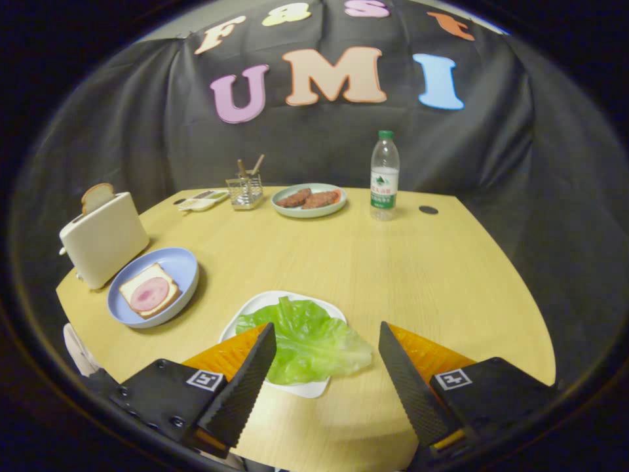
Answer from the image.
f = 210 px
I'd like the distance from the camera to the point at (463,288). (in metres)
About 0.275 metres.
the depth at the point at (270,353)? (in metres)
Approximately 0.123 metres.
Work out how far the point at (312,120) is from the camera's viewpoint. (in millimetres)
I'd estimate 728 millimetres.
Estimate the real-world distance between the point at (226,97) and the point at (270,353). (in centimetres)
It comes to 107.4 centimetres.
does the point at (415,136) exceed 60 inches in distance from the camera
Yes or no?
no
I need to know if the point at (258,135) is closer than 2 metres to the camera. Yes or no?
yes
